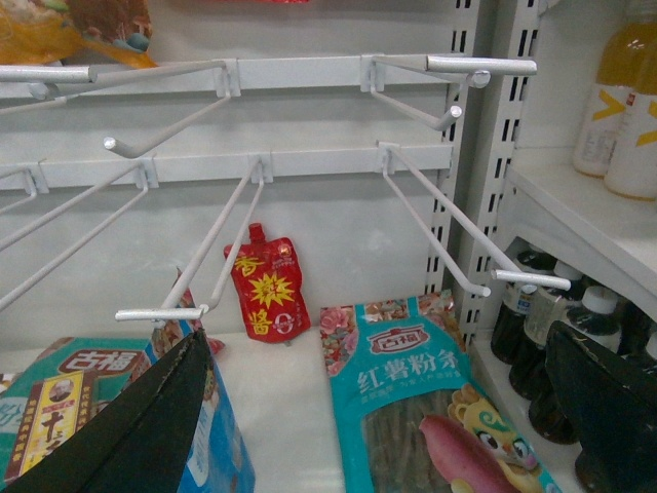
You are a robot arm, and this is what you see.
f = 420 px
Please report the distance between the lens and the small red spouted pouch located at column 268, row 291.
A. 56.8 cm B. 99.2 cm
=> A. 56.8 cm
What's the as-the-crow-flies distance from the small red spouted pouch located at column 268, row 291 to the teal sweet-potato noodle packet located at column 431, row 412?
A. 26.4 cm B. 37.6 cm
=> A. 26.4 cm
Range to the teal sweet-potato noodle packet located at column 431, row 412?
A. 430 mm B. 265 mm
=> A. 430 mm
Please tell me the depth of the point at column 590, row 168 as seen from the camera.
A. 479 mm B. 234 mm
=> A. 479 mm
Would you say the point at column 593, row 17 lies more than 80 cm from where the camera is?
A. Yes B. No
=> B. No
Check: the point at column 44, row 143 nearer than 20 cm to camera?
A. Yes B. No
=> B. No
